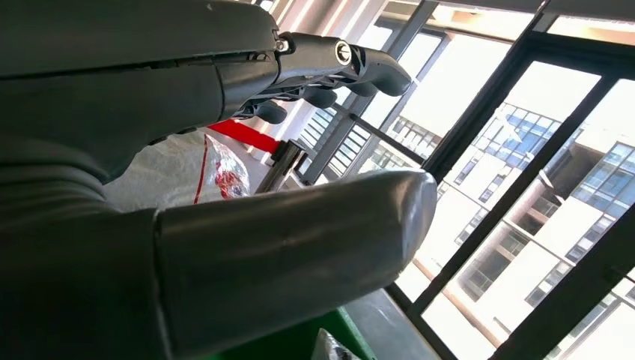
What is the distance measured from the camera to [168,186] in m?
0.35
